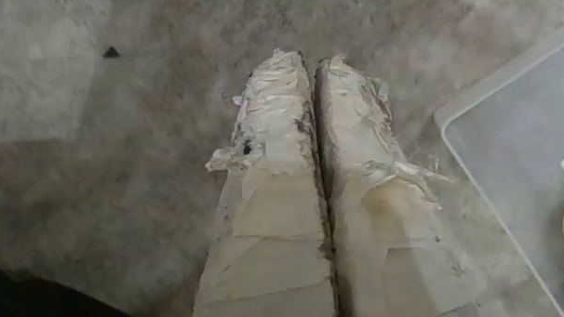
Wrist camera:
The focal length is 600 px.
[INFO] distance camera to the surface at (218, 81): 20 inches
[INFO] true distance the surface at (71, 178) to the surface at (218, 81): 6 inches
[INFO] direct distance the surface at (497, 283)–the surface at (152, 183): 12 inches
[INFO] camera-to-surface at (506, 284) distance: 21 inches
[INFO] depth reading for the surface at (62, 52): 20 inches
[INFO] distance from camera to the surface at (71, 178): 21 inches
[INFO] the surface at (152, 183) depth value: 21 inches
